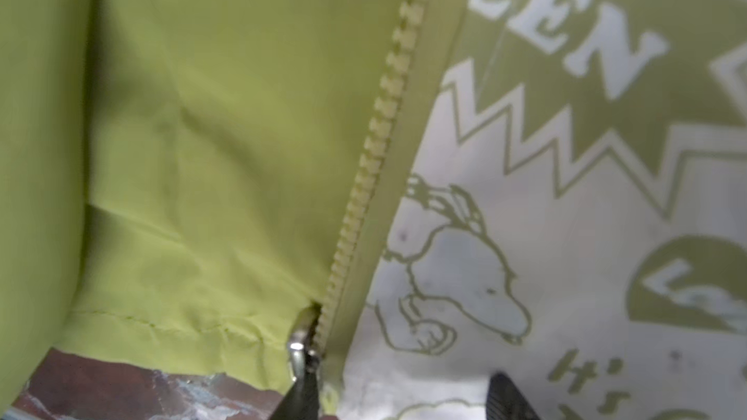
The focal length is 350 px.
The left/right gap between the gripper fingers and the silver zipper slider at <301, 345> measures 0.026 m to the left.
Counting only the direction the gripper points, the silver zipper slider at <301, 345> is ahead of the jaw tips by 0.008 m.
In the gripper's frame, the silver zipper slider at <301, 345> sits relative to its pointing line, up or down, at 0.008 m up.
